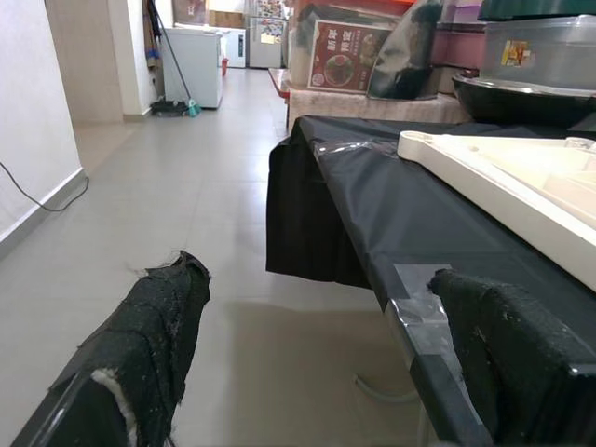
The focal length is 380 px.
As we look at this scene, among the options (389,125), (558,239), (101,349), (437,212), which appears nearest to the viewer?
(101,349)

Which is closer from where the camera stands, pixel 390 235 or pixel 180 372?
pixel 180 372

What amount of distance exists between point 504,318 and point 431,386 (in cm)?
17.5

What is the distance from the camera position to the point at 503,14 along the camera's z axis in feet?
2.96

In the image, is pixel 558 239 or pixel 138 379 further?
pixel 558 239

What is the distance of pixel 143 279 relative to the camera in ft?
0.28

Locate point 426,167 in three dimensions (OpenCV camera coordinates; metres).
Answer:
(0.188, -0.084, 0.570)

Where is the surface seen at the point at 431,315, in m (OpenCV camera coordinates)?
(0.097, 0.068, 0.282)

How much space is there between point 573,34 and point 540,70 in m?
0.09

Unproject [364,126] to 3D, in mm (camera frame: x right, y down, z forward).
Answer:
(128, -195, 763)

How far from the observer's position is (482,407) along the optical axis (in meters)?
0.08

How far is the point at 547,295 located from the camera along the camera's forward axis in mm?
313

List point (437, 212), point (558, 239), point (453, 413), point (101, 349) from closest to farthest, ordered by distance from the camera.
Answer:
point (101, 349) → point (453, 413) → point (558, 239) → point (437, 212)

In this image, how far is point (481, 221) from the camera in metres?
0.43

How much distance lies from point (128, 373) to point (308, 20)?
3.919 feet

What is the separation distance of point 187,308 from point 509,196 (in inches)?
16.36

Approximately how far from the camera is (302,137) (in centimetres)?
82.1

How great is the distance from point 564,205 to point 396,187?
0.608ft

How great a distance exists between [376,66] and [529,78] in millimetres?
410

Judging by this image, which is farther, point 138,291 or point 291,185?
point 291,185

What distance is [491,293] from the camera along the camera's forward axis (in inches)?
3.16

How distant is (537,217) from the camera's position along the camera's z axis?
377 mm

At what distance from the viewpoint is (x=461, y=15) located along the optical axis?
118.4 cm
